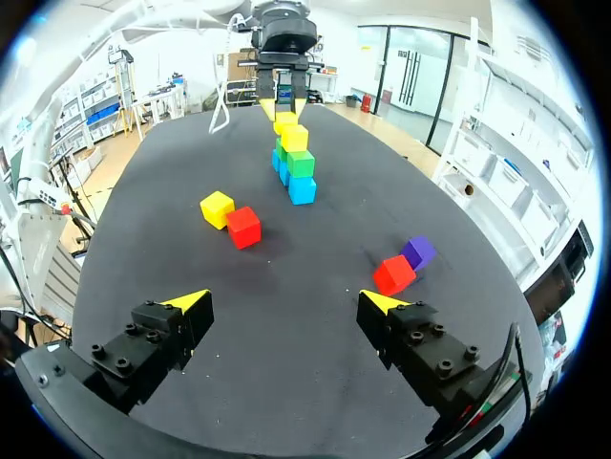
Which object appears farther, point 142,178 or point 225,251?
point 142,178

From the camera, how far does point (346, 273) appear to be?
0.664 ft

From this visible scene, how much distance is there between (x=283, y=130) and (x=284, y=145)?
0.080 feet

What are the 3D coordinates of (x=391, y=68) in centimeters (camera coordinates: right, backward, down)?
(186.0, -261.5, -291.3)

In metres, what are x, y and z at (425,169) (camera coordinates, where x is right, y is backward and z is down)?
(1.619, -2.028, -0.655)

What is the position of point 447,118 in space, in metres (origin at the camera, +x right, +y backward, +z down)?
(2.391, -2.120, -1.630)

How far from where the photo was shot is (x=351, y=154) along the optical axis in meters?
0.405

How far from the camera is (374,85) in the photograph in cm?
321.5

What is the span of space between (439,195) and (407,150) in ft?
8.533

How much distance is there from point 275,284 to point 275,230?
7.1 centimetres

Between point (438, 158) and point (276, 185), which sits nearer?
point (276, 185)

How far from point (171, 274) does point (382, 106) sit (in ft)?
14.376

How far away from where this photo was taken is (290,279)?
0.639 ft

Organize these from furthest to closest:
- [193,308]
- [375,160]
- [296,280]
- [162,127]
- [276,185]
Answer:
[162,127], [375,160], [276,185], [296,280], [193,308]

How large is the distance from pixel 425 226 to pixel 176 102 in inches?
119.23

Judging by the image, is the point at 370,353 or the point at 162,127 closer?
the point at 370,353

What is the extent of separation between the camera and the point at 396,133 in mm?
2869

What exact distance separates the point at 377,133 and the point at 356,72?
6.251 ft

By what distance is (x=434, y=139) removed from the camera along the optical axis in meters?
2.481

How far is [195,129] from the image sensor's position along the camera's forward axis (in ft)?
1.581

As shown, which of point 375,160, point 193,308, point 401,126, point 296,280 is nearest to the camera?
point 193,308

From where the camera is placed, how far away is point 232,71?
2.416 m

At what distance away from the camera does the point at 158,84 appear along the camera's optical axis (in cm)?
235.8
